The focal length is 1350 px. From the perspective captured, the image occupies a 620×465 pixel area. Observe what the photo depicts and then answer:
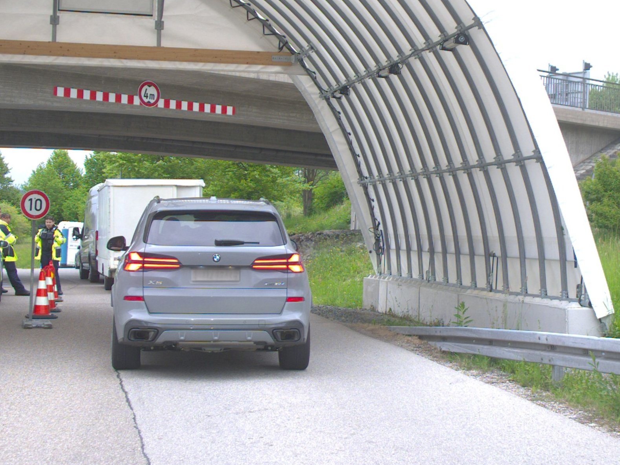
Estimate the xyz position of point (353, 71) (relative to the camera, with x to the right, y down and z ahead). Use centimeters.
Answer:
(75, -277, 2335)

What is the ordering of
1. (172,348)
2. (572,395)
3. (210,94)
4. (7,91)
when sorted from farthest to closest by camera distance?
(210,94)
(7,91)
(172,348)
(572,395)

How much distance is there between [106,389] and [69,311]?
1074cm

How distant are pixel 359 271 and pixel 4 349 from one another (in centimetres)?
1762

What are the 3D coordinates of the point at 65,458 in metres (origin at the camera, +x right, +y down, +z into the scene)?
(-1.56, 1.43, 8.60)

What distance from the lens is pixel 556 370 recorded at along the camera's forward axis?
1303 centimetres

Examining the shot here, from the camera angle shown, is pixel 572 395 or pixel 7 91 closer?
pixel 572 395

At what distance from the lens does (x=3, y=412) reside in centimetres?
1067

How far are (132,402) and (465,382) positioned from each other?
11.4 feet

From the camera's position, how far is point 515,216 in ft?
61.0

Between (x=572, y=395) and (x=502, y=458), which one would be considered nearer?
(x=502, y=458)

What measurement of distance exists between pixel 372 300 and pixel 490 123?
927 centimetres

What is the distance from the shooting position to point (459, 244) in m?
21.5

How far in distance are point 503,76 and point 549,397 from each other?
5.98 meters

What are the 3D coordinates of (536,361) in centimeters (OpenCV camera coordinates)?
(224, 127, 1331)

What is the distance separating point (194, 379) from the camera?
514 inches

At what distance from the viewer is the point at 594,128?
48.1 m

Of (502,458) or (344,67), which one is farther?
(344,67)

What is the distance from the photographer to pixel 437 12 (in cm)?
1798

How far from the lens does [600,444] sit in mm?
9516

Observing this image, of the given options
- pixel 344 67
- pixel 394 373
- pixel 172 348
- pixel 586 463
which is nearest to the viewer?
pixel 586 463

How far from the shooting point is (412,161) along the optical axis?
2281 cm

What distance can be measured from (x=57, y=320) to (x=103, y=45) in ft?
19.9
